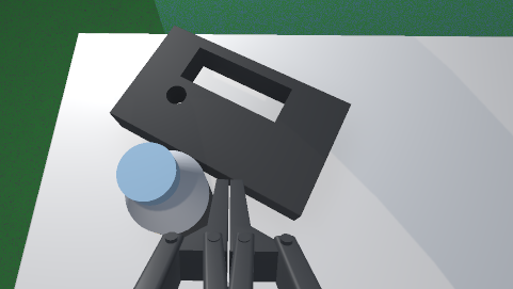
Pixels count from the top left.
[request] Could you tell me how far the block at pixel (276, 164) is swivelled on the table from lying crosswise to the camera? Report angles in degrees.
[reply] about 27 deg
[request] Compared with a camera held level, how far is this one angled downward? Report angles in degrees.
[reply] about 72 deg
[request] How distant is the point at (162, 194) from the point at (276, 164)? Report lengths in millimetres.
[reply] about 151 mm
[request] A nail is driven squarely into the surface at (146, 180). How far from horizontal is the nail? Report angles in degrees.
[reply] about 90 deg
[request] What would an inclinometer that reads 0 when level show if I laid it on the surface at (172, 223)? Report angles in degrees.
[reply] about 68 deg
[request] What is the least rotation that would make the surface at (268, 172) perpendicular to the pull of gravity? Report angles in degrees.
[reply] about 0 deg
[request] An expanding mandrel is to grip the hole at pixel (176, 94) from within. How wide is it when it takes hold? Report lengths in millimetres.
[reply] about 20 mm
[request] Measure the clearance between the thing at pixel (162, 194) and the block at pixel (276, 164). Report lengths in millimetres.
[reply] about 14 mm
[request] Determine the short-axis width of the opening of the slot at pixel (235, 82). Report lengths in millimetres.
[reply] about 39 mm
